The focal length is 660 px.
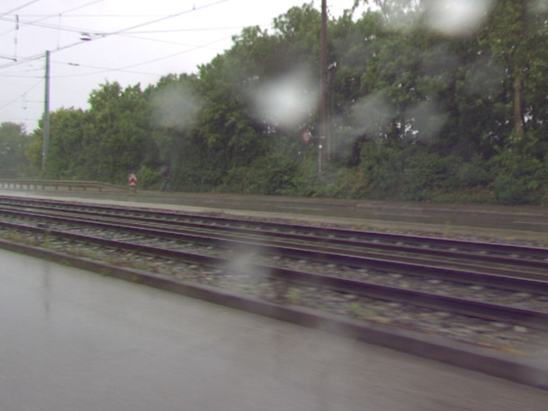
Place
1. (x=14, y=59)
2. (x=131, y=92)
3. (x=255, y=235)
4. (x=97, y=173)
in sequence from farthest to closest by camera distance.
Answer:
1. (x=131, y=92)
2. (x=97, y=173)
3. (x=14, y=59)
4. (x=255, y=235)

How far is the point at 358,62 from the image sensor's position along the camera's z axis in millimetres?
38453

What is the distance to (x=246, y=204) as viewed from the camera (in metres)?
36.8

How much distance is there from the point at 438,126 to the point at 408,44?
303 inches

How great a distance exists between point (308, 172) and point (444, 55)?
10797 mm

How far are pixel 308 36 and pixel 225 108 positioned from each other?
7.31 meters

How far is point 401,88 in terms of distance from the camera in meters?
33.4

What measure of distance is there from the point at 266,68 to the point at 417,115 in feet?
41.3

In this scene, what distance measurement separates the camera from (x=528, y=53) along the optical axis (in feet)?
81.9

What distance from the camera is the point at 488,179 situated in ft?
94.4

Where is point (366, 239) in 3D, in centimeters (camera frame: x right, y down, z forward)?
(195, 71, 1384)

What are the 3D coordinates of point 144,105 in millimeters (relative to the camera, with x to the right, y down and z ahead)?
(-10013, -7749, 54314)

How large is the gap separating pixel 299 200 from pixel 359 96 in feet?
22.7

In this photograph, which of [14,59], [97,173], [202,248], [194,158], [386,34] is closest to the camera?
[202,248]

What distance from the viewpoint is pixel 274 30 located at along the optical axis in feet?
146

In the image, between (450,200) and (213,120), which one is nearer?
(450,200)

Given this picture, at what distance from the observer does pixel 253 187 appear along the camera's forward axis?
4210 cm

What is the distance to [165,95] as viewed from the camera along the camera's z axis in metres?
51.4

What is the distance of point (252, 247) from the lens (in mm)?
11745

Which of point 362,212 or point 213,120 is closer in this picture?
point 362,212

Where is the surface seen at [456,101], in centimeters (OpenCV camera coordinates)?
(902, -503, 3171)

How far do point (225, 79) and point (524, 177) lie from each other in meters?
22.2
